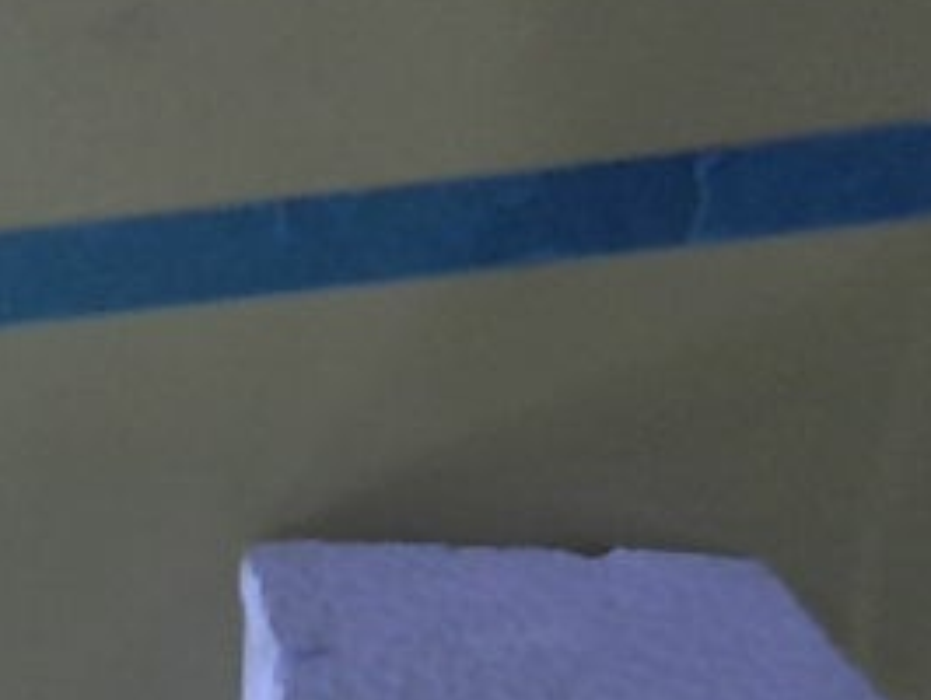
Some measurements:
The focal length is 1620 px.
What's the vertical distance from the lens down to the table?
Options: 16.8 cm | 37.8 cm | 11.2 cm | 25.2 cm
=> 16.8 cm
